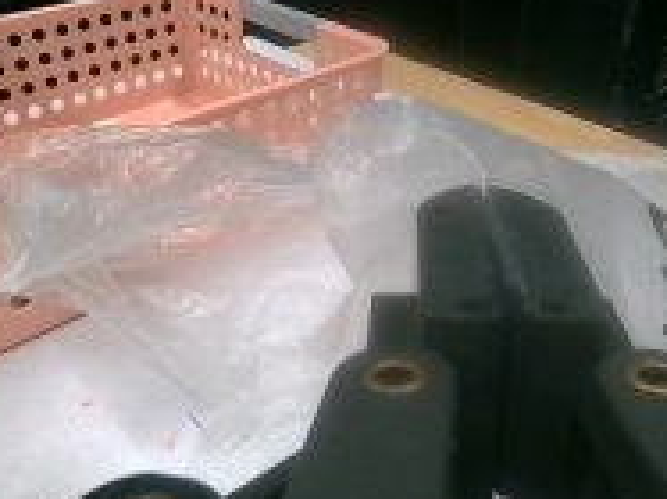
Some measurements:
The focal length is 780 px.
Q: Measure how much further back the surface at (176, 26) is relative to the surface at (444, 422).
A: 50.1 centimeters
Q: How far off is the surface at (140, 429) from the surface at (62, 69)?
A: 30.6 centimeters
Q: Need to know if the surface at (140, 429) is further from the camera than the surface at (62, 69). True or false?
A: false
Q: Do you think the surface at (376, 65) or the surface at (636, 65) is closer to the camera?
A: the surface at (376, 65)
Q: Based on this photo, what's the distance between the surface at (444, 422) and the surface at (201, 48)?
A: 53.7 centimeters
Q: is the camera less than 100 centimeters away from the surface at (201, 48)
True or false?
A: true
Q: If you measured straight from the surface at (376, 65) to the surface at (176, 26) with a ruler, what would you get?
A: 20.6 centimeters
